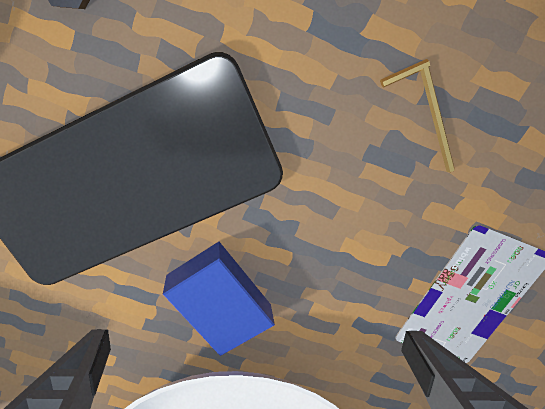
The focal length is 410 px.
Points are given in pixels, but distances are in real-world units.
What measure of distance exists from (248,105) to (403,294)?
5.78 inches

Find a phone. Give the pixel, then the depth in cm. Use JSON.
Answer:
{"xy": [129, 172], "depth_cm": 19.3}

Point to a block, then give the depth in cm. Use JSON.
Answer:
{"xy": [218, 299], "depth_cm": 21.4}

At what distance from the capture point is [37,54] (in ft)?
0.57

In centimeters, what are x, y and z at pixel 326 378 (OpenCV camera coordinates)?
(3.4, 11.3, 27.3)

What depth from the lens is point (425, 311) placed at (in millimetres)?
259

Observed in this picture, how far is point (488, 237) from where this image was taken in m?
0.24

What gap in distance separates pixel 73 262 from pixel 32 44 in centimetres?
11.0

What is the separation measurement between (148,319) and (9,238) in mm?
90

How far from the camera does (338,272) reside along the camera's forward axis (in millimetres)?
241

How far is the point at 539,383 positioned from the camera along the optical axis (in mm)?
295

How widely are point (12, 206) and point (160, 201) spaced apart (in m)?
0.07

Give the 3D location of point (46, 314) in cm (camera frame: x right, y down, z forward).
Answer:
(-13.4, 6.5, 22.8)

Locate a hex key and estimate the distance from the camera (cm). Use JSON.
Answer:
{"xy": [432, 104], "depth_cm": 20.5}

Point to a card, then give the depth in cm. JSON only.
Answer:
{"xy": [476, 291], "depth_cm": 25.7}

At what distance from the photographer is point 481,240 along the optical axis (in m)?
0.24

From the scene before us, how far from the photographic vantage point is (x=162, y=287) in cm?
23.1

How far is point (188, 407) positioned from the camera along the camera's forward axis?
265mm
